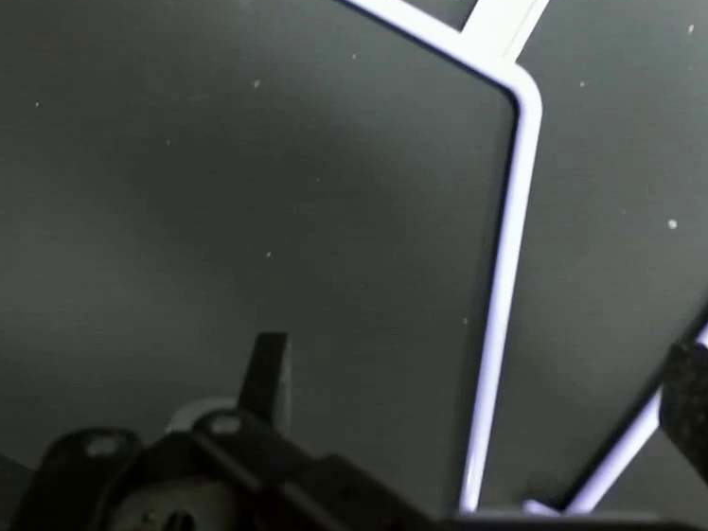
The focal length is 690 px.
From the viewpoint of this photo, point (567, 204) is 22.9 cm away.
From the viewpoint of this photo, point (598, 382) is 24.6 cm away.
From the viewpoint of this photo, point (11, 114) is 24.5 cm away.
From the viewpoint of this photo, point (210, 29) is 22.7 cm away.
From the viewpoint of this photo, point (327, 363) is 25.8 cm away.
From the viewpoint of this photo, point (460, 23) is 21.6 cm away.
